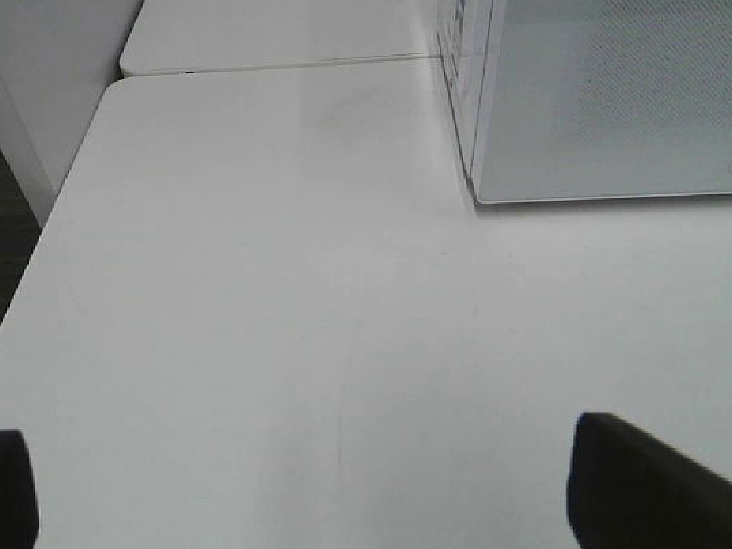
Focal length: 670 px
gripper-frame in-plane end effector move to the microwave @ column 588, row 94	8 inches to the right and 1 inch up
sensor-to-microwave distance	18 inches
